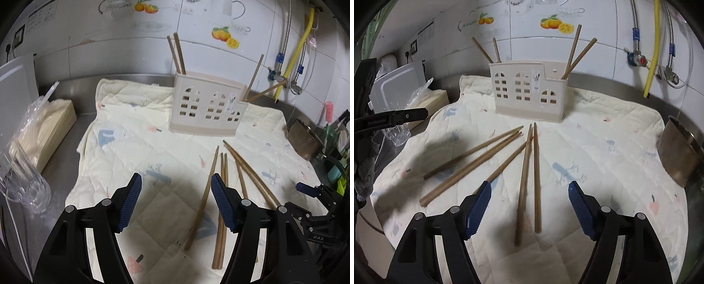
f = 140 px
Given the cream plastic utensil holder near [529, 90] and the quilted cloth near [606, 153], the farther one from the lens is the cream plastic utensil holder.
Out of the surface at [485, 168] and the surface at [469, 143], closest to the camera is the surface at [485, 168].
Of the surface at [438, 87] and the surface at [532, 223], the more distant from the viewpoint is the surface at [438, 87].
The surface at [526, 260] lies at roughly 11 centimeters from the camera.
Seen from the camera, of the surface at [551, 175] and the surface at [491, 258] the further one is the surface at [551, 175].
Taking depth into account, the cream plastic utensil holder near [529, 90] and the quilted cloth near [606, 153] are 21 centimeters apart.
